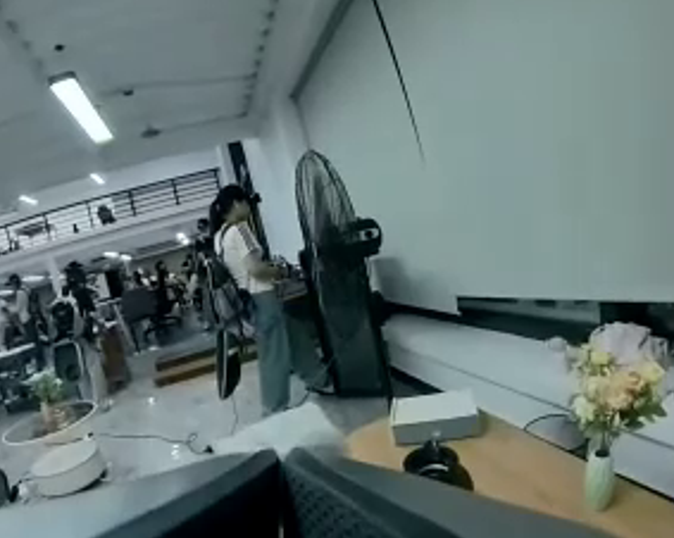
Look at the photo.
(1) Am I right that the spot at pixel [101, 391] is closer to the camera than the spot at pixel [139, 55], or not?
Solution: no
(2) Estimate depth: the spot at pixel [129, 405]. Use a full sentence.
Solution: Looking through the camera, the spot at pixel [129, 405] is about 9.7 ft away.
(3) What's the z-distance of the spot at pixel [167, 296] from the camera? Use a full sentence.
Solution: Seen from the camera, the spot at pixel [167, 296] lies at a depth of 15.0 ft.
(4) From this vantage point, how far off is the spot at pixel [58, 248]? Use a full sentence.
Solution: The camera sees the spot at pixel [58, 248] at a depth of 13.9 ft.
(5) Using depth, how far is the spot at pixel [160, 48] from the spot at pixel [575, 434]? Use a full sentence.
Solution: A string stretched from the spot at pixel [160, 48] to the spot at pixel [575, 434] would measure 11.5 ft.
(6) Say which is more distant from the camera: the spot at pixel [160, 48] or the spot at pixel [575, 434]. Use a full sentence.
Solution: For the spot at pixel [160, 48] versus the spot at pixel [575, 434], the deeper object is the spot at pixel [160, 48].
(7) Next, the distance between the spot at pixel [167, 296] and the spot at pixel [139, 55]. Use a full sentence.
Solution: The estimated distance from the spot at pixel [139, 55] to the spot at pixel [167, 296] is 10.2 ft.
